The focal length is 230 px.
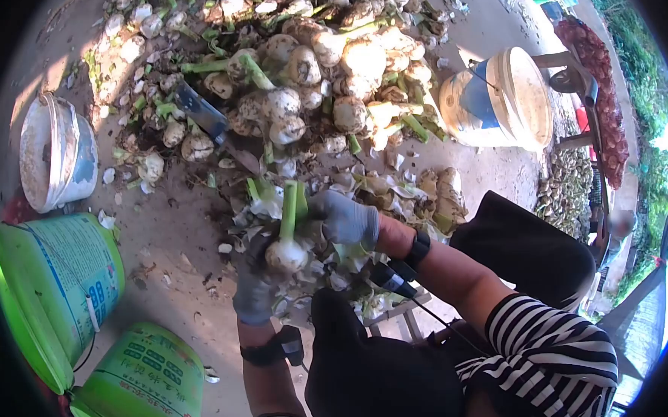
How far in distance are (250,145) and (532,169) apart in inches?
45.84

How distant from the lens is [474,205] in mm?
646

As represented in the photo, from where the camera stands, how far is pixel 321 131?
0.338m

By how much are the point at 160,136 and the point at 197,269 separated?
11.64 inches

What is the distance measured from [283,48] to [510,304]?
462 millimetres

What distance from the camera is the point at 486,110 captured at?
1.343ft

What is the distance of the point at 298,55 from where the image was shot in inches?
10.21

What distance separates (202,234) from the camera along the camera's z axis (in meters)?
0.433

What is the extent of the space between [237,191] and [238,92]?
20.3 centimetres

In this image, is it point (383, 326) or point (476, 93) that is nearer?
point (476, 93)

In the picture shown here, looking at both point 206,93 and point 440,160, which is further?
point 440,160

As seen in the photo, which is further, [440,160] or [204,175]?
[440,160]

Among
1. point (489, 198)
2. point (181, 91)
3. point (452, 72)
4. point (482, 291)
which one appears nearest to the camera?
point (482, 291)

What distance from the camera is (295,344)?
310 mm

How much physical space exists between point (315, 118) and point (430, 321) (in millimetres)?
717

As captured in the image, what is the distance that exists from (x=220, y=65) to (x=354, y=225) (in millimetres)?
342

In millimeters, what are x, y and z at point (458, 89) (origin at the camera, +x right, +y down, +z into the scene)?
(317, -303, 473)

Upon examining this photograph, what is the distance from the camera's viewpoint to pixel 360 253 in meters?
0.437

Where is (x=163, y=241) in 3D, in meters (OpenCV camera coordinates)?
(-0.378, 0.075, 0.406)

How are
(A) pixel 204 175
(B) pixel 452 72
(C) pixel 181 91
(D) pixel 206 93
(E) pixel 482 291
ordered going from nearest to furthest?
(E) pixel 482 291 → (C) pixel 181 91 → (D) pixel 206 93 → (A) pixel 204 175 → (B) pixel 452 72

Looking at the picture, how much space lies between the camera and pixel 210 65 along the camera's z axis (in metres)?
0.301

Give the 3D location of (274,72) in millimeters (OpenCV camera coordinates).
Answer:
(-90, -200, 290)

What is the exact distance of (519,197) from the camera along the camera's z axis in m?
0.749
